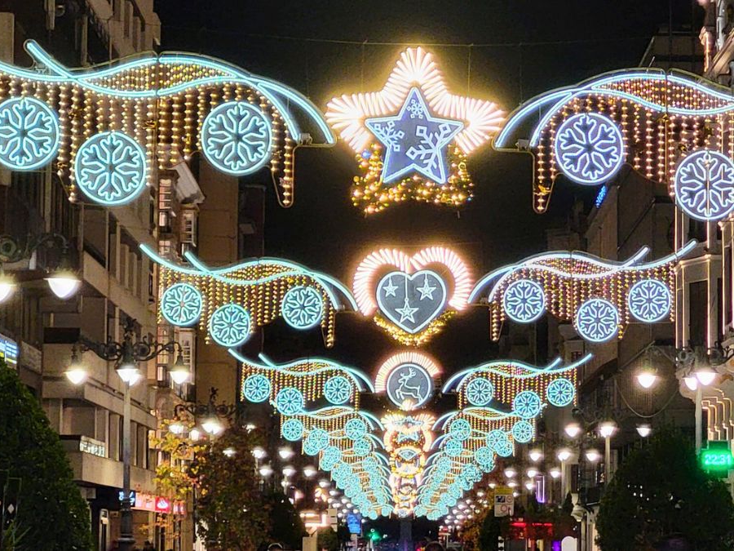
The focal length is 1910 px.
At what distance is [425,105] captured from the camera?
25459 mm

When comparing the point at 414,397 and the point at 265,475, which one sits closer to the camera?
the point at 414,397

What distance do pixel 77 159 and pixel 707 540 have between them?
84.1ft

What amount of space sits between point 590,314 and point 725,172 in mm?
15517

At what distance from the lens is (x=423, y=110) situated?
2543 centimetres

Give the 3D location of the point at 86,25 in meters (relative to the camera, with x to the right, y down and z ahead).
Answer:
(-8.91, -7.94, 61.04)

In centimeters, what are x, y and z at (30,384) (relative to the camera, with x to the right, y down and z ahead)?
(-981, 316, 5600)

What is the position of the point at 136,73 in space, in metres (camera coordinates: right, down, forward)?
(-3.27, -2.87, 27.22)

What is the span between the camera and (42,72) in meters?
25.8

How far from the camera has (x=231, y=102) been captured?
24472 millimetres

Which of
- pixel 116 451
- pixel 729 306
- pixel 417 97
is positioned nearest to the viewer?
pixel 417 97

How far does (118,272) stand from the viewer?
234 ft

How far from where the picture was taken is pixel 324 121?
25952 millimetres

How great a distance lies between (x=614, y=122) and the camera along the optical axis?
993 inches

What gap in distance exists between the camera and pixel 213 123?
24.4m

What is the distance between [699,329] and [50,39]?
84.4 feet

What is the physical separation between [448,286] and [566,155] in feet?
36.7

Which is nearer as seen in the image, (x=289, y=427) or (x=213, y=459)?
(x=213, y=459)

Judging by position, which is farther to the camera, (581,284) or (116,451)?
(116,451)

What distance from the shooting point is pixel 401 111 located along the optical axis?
25355 mm

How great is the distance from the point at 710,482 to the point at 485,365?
54.7ft

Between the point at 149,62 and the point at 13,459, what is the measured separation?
5.63 meters

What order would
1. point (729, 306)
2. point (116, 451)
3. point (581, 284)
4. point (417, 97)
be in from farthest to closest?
point (116, 451)
point (729, 306)
point (581, 284)
point (417, 97)
